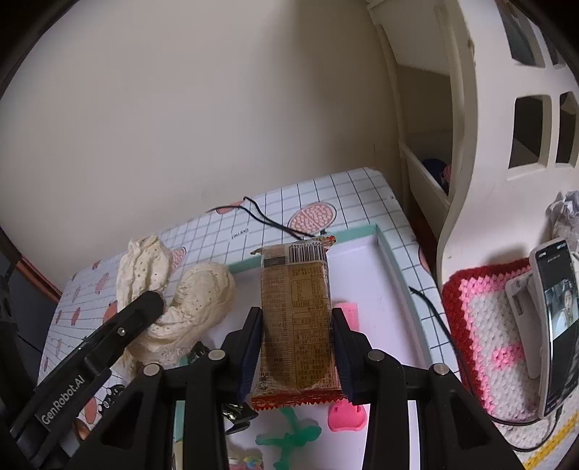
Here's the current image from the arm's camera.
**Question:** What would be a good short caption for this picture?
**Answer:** Gripper holding a brown packet

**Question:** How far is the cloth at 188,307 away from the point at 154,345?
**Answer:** 36 millimetres

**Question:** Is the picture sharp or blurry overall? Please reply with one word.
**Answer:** Sharp

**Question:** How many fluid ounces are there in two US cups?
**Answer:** There are 16 US fluid ounces in two US cups.

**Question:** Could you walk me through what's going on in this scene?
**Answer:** A black gripper is holding a brown packet with a barcode above a pale tray that has some small colourful items in it. The tray sits on a white cloth with a dark grid and peach-coloured round shapes, next to a plain wall. On the right are a white piece of furniture with cut-out openings, a pink and red knitted item and a phone.

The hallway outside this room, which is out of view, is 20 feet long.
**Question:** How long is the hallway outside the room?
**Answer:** The hallway is 20 feet long.

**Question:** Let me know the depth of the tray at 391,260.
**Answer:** 194 millimetres

